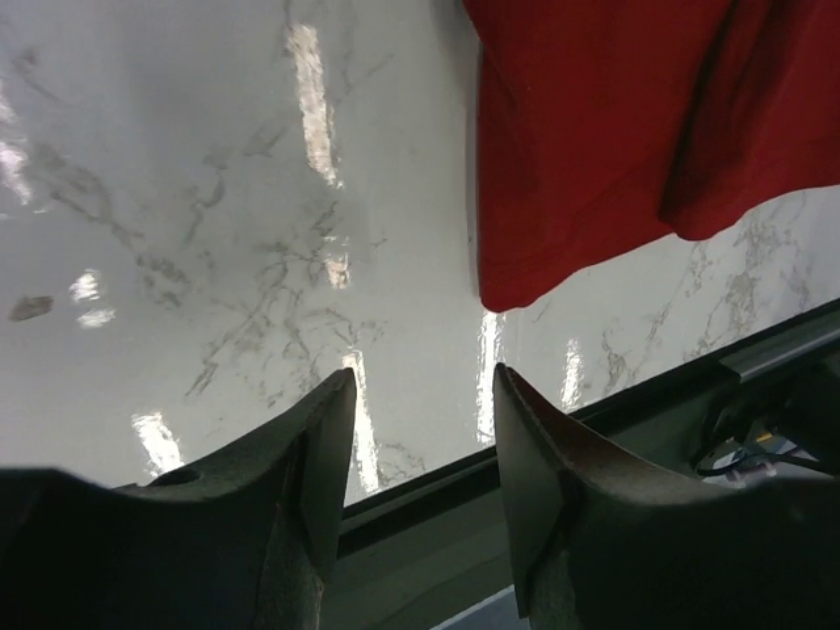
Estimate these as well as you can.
Is the maroon cloth at (639, 121) left or right of the gripper, and by how much (centimeters)? Roughly is fine. Return JSON. Use signs: + is left. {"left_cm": -8}
Along the approach direction, how far must the gripper still advance to reach the maroon cloth at (639, 121) (centimeters)? Roughly is fine. Return JSON. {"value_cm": 10}
